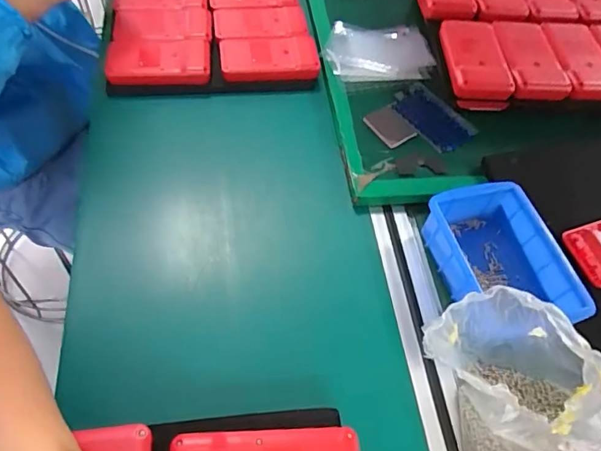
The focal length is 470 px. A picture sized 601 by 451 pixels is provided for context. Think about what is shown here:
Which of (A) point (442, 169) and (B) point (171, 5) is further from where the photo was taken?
(B) point (171, 5)

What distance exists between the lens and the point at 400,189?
50.0cm

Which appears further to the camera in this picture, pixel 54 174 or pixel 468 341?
pixel 54 174

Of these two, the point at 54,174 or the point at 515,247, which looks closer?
the point at 515,247

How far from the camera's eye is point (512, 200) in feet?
1.551

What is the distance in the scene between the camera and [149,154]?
2.598ft

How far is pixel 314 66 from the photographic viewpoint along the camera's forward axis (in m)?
0.578

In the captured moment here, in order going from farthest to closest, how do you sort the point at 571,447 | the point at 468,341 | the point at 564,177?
1. the point at 564,177
2. the point at 468,341
3. the point at 571,447

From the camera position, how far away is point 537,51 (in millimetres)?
552

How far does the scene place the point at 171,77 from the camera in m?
0.557

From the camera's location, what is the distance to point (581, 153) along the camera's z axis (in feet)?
1.720

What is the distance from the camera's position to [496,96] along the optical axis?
52.3 centimetres

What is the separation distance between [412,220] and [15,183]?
0.537m

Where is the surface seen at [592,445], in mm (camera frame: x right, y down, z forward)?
(195, 148, 314)

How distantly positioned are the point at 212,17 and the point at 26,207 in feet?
1.217

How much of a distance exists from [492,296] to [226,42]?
436mm

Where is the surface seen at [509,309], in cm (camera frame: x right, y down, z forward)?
(15.7, 6.4, 35.6)

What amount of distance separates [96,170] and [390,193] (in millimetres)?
545

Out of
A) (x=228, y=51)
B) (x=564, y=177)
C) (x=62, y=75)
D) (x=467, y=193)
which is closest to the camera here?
(x=467, y=193)

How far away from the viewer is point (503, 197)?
47.6 cm

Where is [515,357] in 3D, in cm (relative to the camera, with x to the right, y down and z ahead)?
(18.1, 11.2, 39.6)

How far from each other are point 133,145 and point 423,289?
21.24 inches

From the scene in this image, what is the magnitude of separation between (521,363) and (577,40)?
41.0 centimetres
